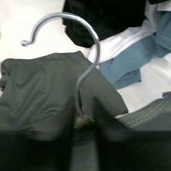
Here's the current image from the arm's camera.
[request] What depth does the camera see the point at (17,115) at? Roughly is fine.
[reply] 36 centimetres.
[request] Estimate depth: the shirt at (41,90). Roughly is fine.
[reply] 41 centimetres.
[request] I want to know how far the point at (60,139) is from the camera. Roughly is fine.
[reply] 7 centimetres.
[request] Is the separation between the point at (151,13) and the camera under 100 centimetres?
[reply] Yes.
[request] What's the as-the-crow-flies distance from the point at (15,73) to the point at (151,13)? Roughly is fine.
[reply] 39 centimetres.
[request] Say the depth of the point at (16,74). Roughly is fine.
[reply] 43 centimetres.
